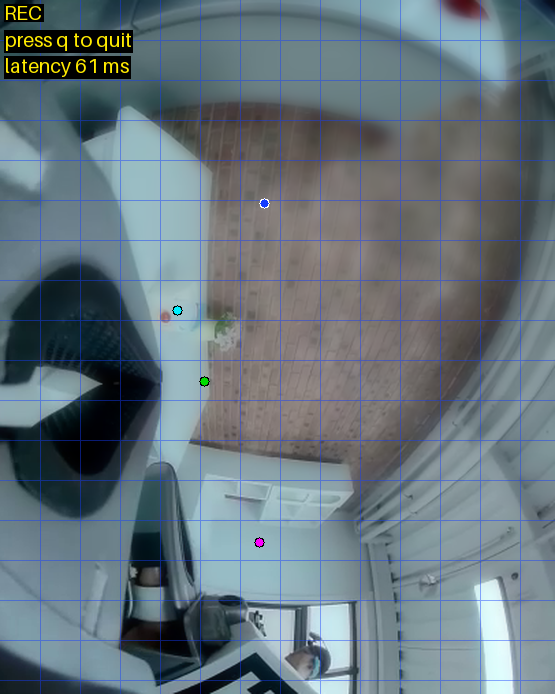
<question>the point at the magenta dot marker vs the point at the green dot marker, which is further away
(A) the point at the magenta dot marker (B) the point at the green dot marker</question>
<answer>(A) the point at the magenta dot marker</answer>
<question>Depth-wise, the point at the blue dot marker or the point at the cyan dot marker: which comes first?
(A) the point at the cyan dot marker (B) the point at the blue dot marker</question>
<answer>(A) the point at the cyan dot marker</answer>
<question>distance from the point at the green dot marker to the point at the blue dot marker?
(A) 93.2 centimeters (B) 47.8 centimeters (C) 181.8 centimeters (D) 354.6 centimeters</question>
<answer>(A) 93.2 centimeters</answer>
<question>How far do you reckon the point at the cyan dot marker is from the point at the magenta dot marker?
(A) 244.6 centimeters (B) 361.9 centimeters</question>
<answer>(A) 244.6 centimeters</answer>
